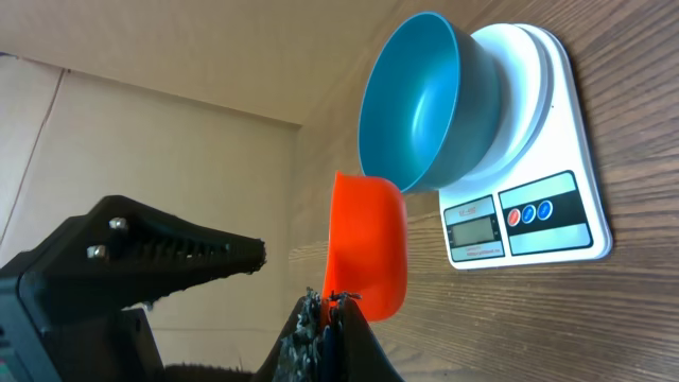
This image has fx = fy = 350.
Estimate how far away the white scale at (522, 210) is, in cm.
29.2
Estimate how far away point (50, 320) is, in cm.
11.2
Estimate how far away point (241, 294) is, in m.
0.925
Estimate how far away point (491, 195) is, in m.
0.308
